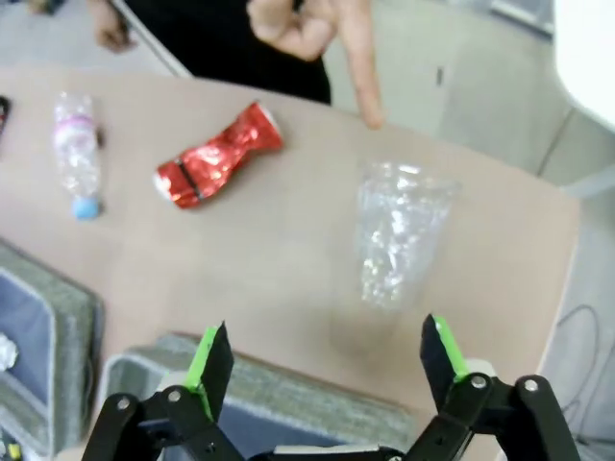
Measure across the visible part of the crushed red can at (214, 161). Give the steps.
Actual span ≈ 12.4 cm
Endpoints: (163, 196), (275, 120)
Span in the image = √((275 - 163)² + (196 - 120)²) = 135 px
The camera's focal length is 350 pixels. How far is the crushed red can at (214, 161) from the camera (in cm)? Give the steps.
Distance from the camera = focal length × actual span / span in the image = 350 × 12.4 / 135 = 32.1 cm
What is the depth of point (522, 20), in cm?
120.1
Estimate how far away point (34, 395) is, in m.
0.359
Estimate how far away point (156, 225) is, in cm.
35.6
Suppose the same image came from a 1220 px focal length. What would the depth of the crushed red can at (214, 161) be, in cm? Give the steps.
Distance from the camera = focal length × actual span / span in the image = 1220 × 12.4 / 135 = 112.1 cm
